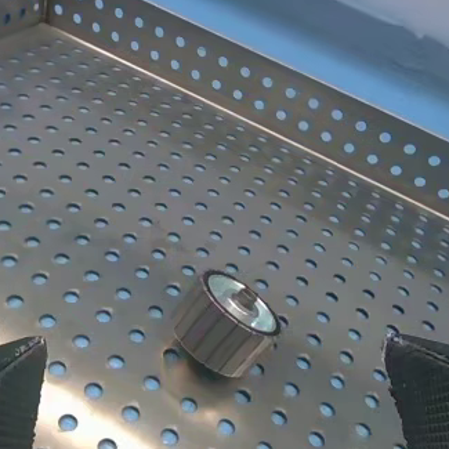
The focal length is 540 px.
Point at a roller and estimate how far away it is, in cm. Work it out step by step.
Position in the image: (224, 323)
Opposite edges: (188, 291), (256, 356)
Apparent size = sqrt((256 - 188)^2 + (356 - 291)^2) = 94 px
True size: about 3.7 cm
Distance = focal length * true size / apparent size = 540 * 3.7 / 94 = 21.3 cm
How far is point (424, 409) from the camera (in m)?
0.089
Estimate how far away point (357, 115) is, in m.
0.355
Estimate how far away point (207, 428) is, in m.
0.204
